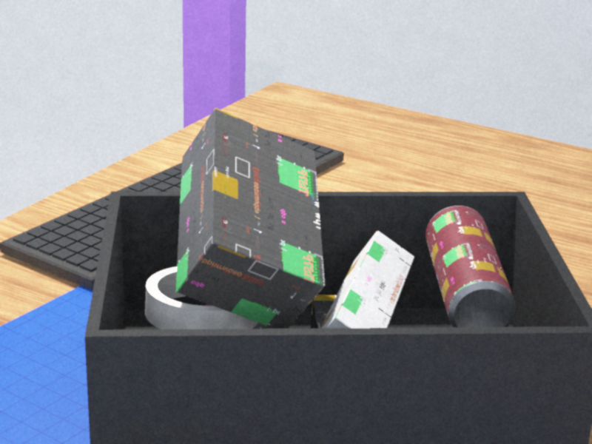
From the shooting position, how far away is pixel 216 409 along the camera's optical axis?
92.0 centimetres

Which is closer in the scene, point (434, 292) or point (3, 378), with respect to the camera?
point (3, 378)

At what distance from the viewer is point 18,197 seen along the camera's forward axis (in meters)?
3.14

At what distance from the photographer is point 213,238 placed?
3.005ft

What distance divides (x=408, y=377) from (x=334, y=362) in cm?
5.7

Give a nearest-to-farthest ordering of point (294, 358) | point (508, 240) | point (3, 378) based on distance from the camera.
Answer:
1. point (294, 358)
2. point (3, 378)
3. point (508, 240)

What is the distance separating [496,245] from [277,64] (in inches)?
121.67

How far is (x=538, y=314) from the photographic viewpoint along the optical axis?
41.95 inches

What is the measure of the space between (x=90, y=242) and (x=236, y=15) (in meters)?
1.51

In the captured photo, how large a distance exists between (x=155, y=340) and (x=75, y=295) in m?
0.32

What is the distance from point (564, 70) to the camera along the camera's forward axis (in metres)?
4.22

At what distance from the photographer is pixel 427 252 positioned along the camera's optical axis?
1159 millimetres

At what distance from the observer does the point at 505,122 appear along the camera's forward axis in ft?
12.26

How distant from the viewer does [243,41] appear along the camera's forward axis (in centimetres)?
274.1

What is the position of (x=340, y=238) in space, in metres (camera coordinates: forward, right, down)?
(1.147, 0.041, 0.015)

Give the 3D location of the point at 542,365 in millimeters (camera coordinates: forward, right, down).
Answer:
(922, 183, 106)

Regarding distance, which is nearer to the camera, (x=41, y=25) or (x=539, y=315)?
(x=539, y=315)

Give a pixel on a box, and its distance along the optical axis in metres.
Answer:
(371, 286), 1.015 metres
